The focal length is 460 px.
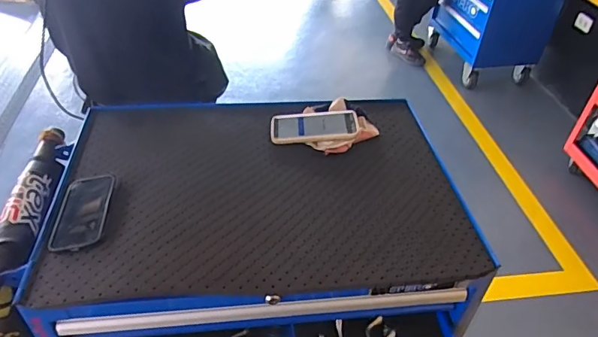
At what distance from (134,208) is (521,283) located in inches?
74.29

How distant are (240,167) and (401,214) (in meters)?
0.292

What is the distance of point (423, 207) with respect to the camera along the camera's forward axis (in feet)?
2.531

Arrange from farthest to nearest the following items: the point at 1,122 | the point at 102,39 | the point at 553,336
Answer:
the point at 1,122 → the point at 553,336 → the point at 102,39

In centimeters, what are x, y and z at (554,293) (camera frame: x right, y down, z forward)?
(107.5, 52.6, 193.6)

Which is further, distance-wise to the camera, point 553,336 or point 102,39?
point 553,336

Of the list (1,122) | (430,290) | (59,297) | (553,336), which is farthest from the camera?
(1,122)

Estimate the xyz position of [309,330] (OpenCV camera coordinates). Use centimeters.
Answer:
(1.6, 26.1, 74.4)

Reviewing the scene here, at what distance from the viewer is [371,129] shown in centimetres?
92.9

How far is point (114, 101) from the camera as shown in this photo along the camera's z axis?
943 mm

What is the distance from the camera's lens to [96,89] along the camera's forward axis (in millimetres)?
933

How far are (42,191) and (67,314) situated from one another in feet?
0.955

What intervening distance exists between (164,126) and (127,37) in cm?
18.3

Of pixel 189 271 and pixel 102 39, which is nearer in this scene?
pixel 189 271

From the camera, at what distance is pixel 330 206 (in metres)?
0.767

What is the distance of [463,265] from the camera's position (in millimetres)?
683

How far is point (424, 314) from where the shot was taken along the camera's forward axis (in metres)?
0.787

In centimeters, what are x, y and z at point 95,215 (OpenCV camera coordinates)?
(-30.9, 7.1, 69.9)

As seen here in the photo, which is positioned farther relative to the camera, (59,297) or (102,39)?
(102,39)

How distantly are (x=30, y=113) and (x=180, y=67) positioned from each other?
78.34 inches

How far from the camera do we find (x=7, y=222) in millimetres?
735

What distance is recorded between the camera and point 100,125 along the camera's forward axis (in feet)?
2.905

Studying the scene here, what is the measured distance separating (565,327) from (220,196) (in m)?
1.735
